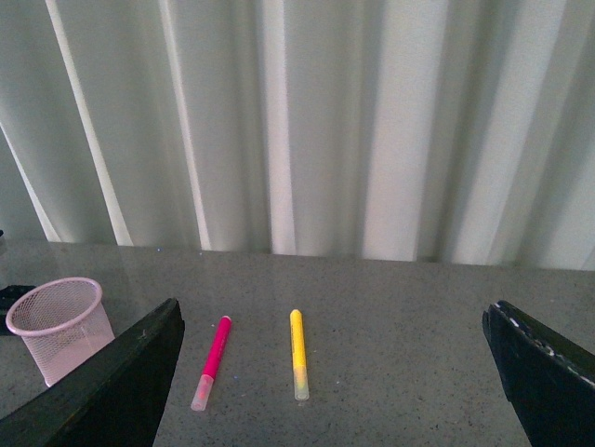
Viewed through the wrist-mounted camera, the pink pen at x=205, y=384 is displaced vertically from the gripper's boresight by two hundred eighty-six millimetres down.
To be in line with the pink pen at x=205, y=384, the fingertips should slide one hundred eleven millimetres to the left.
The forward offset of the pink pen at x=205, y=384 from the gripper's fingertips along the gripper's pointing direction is one hundred ninety-two millimetres.
